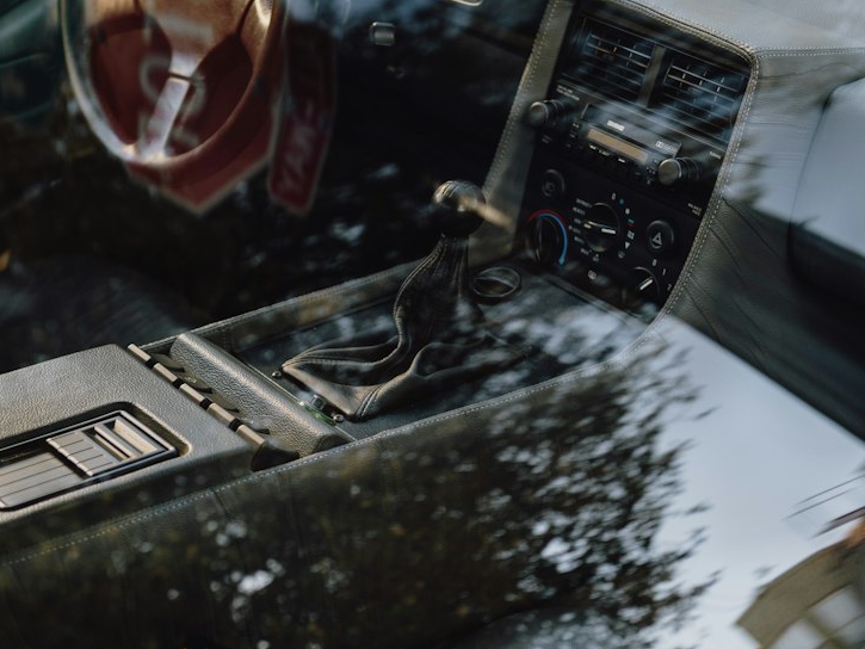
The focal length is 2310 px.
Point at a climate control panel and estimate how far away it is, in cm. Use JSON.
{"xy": [625, 154], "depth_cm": 206.3}
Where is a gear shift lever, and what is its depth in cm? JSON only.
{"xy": [413, 319], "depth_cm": 195.2}
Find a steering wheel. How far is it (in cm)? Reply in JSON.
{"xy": [186, 11], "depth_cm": 210.0}
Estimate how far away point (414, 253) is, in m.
1.999
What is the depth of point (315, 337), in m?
1.948
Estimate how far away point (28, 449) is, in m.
1.663
